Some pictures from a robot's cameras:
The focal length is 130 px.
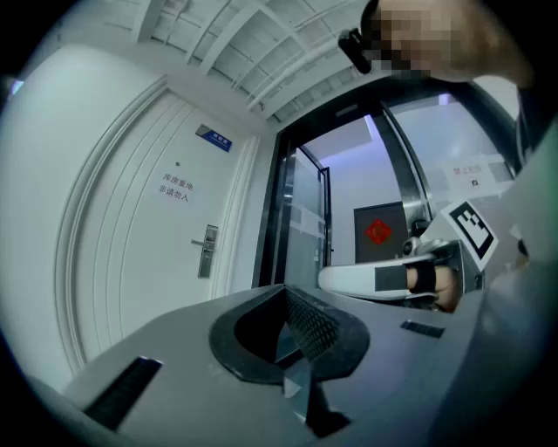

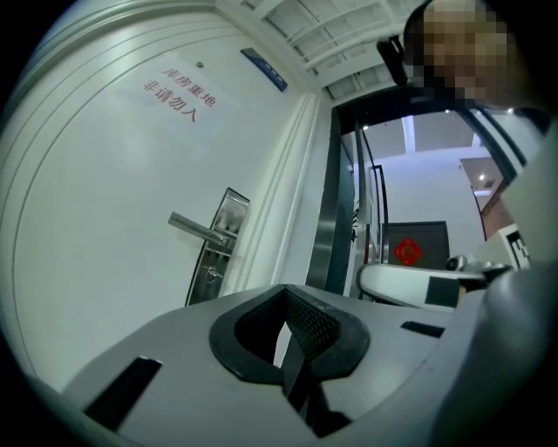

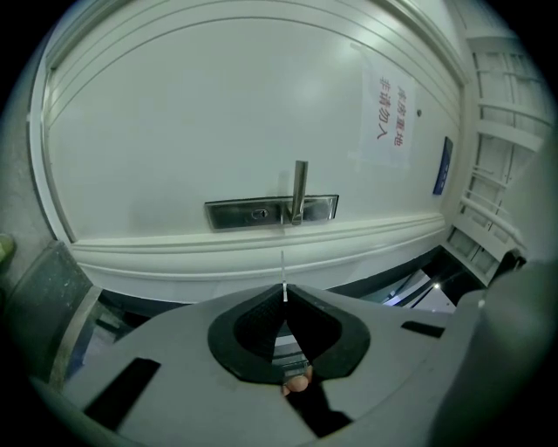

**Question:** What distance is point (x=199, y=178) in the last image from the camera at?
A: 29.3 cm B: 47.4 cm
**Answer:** A: 29.3 cm

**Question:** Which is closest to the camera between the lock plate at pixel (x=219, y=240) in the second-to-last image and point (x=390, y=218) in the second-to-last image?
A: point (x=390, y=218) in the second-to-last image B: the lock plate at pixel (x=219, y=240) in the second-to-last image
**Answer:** B: the lock plate at pixel (x=219, y=240) in the second-to-last image

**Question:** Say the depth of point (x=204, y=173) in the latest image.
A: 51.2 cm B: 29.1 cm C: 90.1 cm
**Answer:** B: 29.1 cm

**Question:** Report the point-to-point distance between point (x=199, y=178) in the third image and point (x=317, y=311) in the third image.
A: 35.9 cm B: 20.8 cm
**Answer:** A: 35.9 cm

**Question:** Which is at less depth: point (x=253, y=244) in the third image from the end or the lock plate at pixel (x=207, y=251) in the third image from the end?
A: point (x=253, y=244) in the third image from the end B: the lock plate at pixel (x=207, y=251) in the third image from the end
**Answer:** B: the lock plate at pixel (x=207, y=251) in the third image from the end

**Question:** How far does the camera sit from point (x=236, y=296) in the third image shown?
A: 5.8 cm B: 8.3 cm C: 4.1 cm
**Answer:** B: 8.3 cm

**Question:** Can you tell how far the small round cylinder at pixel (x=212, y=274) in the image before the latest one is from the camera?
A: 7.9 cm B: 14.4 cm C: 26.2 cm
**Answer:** C: 26.2 cm

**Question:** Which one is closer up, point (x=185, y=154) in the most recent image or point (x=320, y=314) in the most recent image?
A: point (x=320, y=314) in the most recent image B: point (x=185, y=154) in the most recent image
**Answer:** A: point (x=320, y=314) in the most recent image

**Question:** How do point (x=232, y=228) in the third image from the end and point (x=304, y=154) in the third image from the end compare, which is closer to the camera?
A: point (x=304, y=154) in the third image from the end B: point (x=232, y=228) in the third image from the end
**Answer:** B: point (x=232, y=228) in the third image from the end

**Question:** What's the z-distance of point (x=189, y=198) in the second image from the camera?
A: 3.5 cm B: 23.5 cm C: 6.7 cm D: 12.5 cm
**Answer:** B: 23.5 cm

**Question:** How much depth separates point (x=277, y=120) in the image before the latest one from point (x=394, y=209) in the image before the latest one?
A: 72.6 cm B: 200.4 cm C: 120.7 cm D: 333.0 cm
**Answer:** B: 200.4 cm

